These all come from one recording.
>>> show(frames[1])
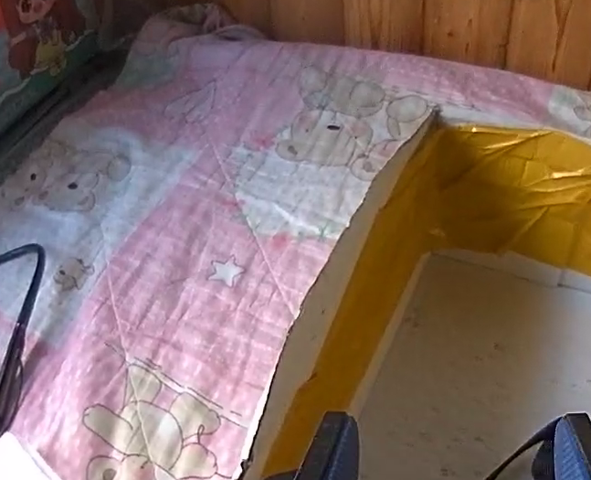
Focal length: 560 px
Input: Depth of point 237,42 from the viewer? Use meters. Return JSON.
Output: {"answer_m": 0.609}
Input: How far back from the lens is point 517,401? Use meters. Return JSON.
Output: {"answer_m": 0.291}
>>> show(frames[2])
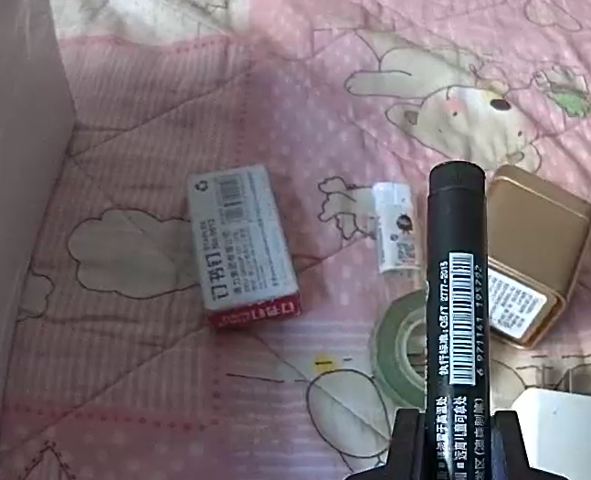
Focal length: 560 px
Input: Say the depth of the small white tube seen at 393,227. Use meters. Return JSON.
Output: {"answer_m": 0.243}
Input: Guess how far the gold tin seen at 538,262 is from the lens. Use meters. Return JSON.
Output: {"answer_m": 0.191}
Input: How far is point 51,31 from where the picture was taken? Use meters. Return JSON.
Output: {"answer_m": 0.231}
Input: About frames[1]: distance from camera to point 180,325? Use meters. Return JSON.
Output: {"answer_m": 0.367}
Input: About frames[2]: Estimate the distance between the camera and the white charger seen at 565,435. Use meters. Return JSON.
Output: {"answer_m": 0.176}
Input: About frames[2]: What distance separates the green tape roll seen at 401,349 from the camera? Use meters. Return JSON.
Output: {"answer_m": 0.204}
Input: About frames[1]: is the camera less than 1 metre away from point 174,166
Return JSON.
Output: {"answer": true}
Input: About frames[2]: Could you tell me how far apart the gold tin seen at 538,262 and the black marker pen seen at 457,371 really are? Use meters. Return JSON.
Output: {"answer_m": 0.101}
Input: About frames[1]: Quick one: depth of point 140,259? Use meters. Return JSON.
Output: {"answer_m": 0.414}
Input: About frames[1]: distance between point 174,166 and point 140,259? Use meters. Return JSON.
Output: {"answer_m": 0.106}
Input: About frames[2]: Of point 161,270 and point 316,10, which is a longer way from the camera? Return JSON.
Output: {"answer": "point 316,10"}
